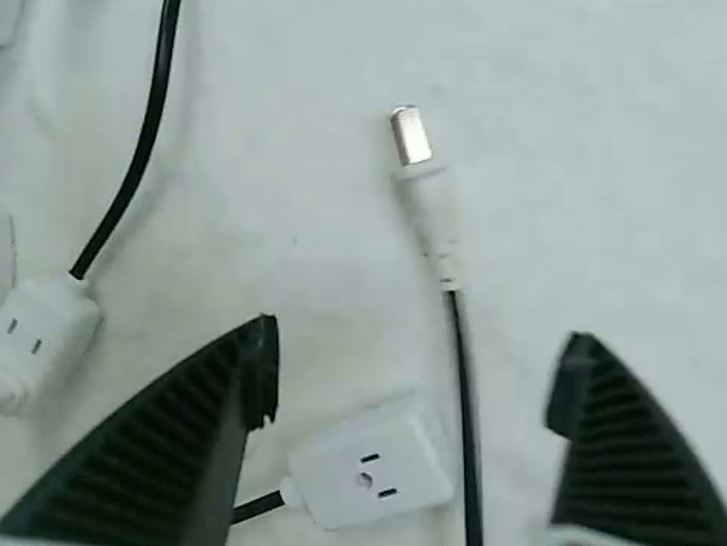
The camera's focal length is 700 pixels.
[request] Please identify which of pixel (586, 500) and the white outlet socket at pixel (371, 465) is nearest the camera.
1) the white outlet socket at pixel (371, 465)
2) pixel (586, 500)
[reply] 2) pixel (586, 500)
[request] Please identify which of the loose two-prong plug at pixel (420, 180) and pixel (183, 336) is nearest the camera.
1) pixel (183, 336)
2) the loose two-prong plug at pixel (420, 180)
[reply] 2) the loose two-prong plug at pixel (420, 180)
[request] Please identify which of pixel (354, 512) and pixel (487, 177) is nearest the camera.
1) pixel (354, 512)
2) pixel (487, 177)
[reply] 2) pixel (487, 177)
[request] I'd like to know the distance between the white outlet socket at pixel (371, 465) and the loose two-prong plug at pixel (420, 180).
1) 9 cm
2) 15 cm
[reply] 1) 9 cm
